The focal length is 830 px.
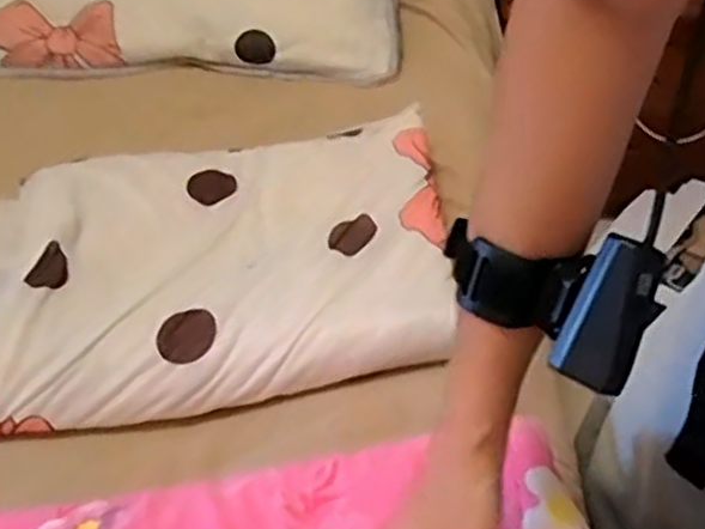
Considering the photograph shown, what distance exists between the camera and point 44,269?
76.9 centimetres

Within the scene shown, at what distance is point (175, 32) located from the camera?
3.653 ft

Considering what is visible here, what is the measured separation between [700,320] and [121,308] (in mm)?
482

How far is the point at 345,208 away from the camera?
2.690 feet

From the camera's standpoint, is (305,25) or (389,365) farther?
(305,25)

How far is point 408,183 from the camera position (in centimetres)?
83.1

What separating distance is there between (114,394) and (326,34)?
60.1 cm

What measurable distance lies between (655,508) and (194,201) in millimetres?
511

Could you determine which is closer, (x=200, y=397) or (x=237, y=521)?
(x=237, y=521)

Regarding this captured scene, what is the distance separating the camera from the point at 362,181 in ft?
2.781

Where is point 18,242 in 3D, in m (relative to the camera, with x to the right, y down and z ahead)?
(-0.309, -0.022, 0.802)

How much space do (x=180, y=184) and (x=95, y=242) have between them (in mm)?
112

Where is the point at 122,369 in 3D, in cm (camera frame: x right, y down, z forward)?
(-19.2, 8.7, 72.4)

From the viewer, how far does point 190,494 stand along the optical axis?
58.1cm

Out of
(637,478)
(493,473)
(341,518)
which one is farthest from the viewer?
(637,478)

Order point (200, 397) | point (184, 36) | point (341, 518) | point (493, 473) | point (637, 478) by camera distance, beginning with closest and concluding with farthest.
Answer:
point (493, 473) < point (341, 518) < point (637, 478) < point (200, 397) < point (184, 36)

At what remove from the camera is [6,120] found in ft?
3.908

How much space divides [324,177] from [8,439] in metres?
0.373

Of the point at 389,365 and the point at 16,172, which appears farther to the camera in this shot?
the point at 16,172

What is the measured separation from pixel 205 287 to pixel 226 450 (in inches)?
5.75

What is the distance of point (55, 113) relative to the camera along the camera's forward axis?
1.174 meters

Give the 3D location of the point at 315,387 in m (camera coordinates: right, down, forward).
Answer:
(-0.031, 0.105, 0.727)

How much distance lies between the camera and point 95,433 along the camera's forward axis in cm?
71.6
